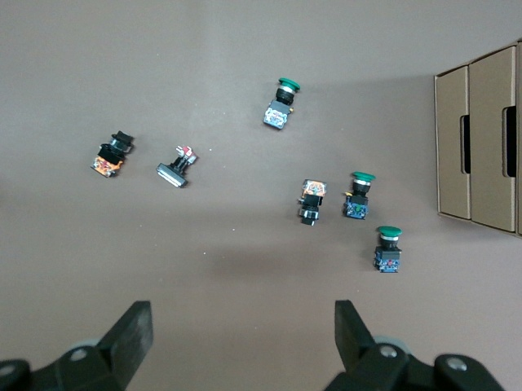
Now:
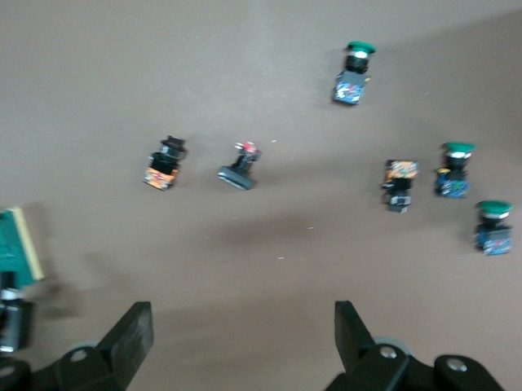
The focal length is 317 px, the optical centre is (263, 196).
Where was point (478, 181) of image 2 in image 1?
[378, 208]
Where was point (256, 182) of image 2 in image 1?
[190, 183]
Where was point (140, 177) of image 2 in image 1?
[89, 163]
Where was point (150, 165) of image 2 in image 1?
[98, 153]
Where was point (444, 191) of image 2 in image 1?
[348, 212]
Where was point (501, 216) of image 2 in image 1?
[392, 239]
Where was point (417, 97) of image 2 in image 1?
[332, 131]
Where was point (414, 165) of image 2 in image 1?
[323, 186]
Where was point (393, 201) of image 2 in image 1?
[305, 214]
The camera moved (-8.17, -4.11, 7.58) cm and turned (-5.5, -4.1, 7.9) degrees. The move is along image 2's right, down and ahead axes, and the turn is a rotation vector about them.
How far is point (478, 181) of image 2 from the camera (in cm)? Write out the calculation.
Same point in image 1: (378, 208)
Lens distortion: small
Corrected for the turn = (378, 208) rotated by (5.5, 4.1, -7.9) degrees = (403, 159)
Shift in x = 403 - 478 = -75 px
Pixels from centre = 403 - 263 = 140 px
Depth = (focal length * move right - pixels from centre * move ahead) / shift = (317 * (-8.17) - 140 * 7.58) / (-75) = (-2589.89 - 1061.2) / (-75) = -3651.09 / (-75) = 48.7 cm
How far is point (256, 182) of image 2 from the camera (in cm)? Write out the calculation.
Same point in image 1: (190, 183)
Lens distortion: small
Corrected for the turn = (190, 183) rotated by (5.5, 4.1, -7.9) degrees = (210, 161)
Shift in x = 210 - 256 = -46 px
Pixels from centre = 210 - 263 = -53 px
Depth = (focal length * move right - pixels from centre * move ahead) / shift = (317 * (-8.17) - (-53) * 7.58) / (-46) = (-2589.89 - (-401.74)) / (-46) = -2188.15 / (-46) = 47.6 cm
